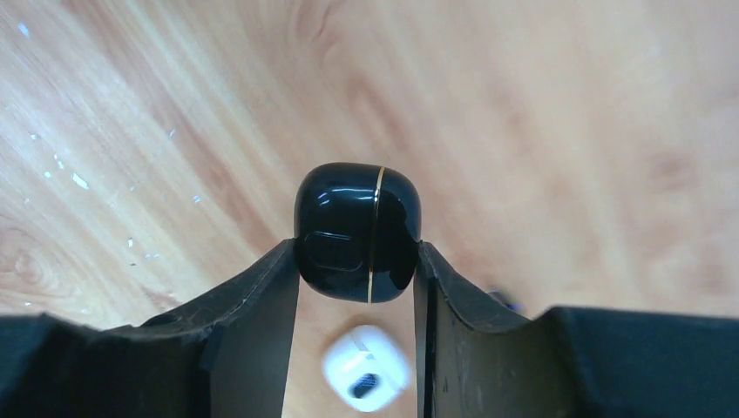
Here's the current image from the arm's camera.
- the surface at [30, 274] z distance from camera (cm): 18.6
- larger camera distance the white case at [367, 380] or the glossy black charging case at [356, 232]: white case
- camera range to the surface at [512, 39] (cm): 23.8
